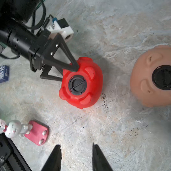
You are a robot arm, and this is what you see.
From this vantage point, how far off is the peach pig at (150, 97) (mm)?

210

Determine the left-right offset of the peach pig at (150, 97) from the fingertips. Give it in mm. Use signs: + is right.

147

